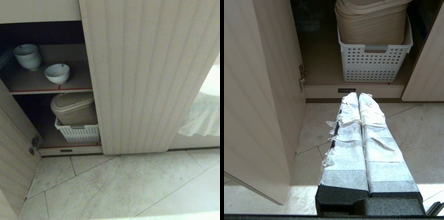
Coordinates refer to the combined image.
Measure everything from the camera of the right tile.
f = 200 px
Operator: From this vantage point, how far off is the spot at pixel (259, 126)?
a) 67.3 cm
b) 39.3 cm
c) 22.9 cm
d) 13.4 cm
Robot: b)
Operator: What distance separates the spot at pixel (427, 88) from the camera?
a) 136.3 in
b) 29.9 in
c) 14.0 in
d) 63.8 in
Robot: b)
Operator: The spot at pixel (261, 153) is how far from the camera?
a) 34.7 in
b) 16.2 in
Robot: b)
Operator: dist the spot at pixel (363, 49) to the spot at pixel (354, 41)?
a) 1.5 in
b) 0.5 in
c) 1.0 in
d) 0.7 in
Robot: a)
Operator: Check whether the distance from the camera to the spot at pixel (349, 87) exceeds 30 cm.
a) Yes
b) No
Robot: a)
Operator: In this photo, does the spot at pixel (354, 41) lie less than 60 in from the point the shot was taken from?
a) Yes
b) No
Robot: a)
